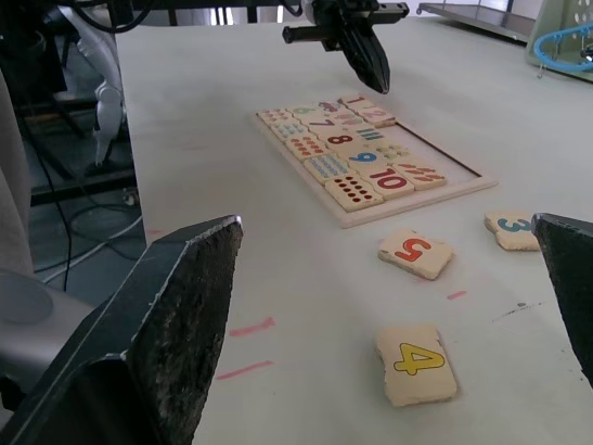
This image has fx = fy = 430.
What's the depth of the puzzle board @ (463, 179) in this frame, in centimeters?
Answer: About 30.7 centimeters from the camera.
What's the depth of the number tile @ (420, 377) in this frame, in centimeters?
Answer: About 16.3 centimeters from the camera.
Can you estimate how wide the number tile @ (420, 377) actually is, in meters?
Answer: I'd estimate 0.026 meters.
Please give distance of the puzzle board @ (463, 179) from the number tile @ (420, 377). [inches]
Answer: approx 6.9 inches
